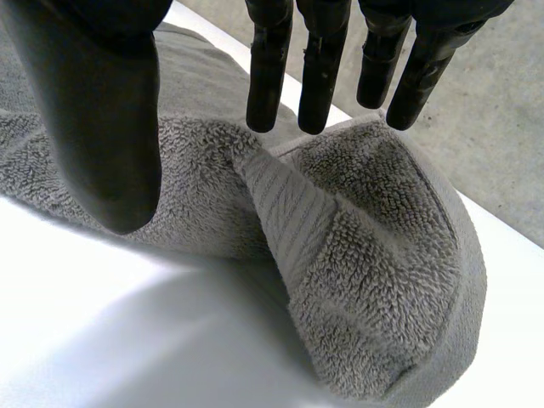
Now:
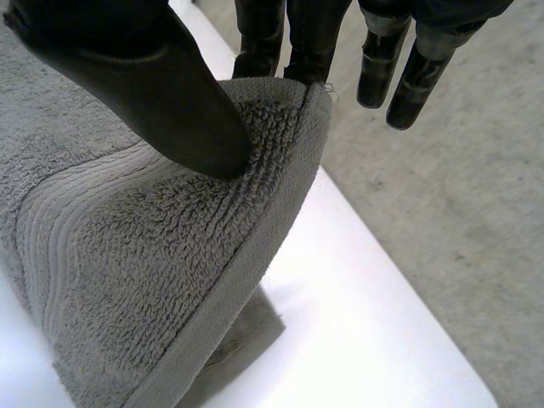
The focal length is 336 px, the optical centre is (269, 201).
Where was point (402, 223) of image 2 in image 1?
[468, 153]
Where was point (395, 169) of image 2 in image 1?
[444, 97]
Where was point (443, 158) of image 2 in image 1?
[499, 66]
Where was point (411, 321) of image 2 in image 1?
[519, 253]
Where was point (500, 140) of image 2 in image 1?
out of view
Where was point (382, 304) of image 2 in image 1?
[483, 242]
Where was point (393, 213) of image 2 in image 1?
[455, 145]
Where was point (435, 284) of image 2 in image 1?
[527, 208]
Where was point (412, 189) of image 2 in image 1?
[471, 113]
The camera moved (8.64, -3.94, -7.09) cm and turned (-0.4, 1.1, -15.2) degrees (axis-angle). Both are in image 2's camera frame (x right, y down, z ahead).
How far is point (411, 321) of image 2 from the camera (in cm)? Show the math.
Match in image 1: (519, 253)
Lens distortion: small
Corrected for the turn = (519, 253) rotated by (0.4, -1.1, 15.2) degrees = (487, 312)
Disparity in x = 487 - 411 = 76 px
Pixels from centre = 487 - 269 = 218 px
Depth = (focal length × move right - pixels from centre × move ahead) / disparity = (336 × 8.64 - 218 × (-7.09)) / 76 = (2903.04 - (-1545.62)) / 76 = 4448.66 / 76 = 58.5 cm
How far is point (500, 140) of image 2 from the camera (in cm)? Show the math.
Match in image 1: out of view, so can't triangulate
Depth ≈ 56.1 cm
